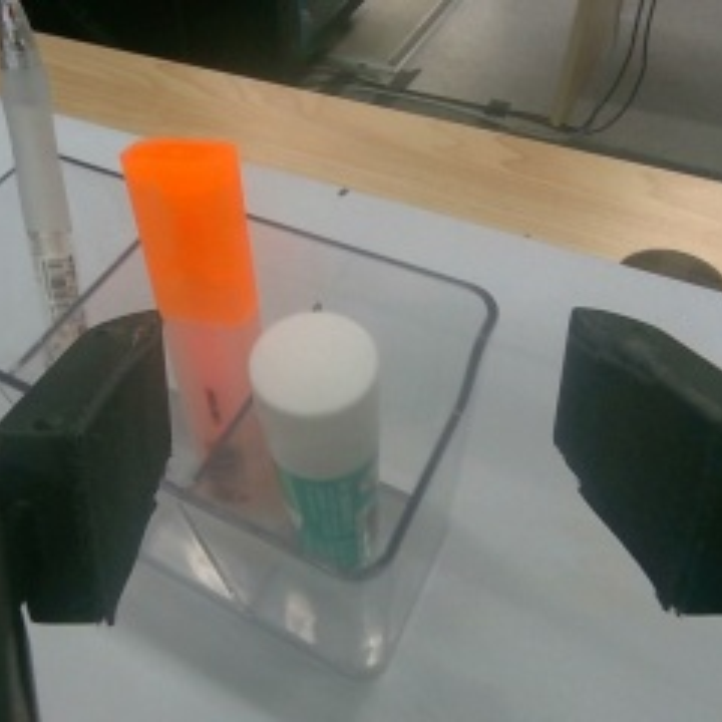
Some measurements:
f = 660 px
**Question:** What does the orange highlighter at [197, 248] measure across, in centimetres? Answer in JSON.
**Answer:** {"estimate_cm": 2.4}

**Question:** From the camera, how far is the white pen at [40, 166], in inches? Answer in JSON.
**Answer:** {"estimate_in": 6.5}

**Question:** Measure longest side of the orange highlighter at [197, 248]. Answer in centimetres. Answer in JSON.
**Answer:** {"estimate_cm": 7.0}

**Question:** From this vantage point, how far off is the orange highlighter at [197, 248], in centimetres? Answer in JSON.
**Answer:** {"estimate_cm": 14.0}

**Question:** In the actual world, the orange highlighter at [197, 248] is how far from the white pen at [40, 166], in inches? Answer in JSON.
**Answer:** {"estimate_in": 2.2}

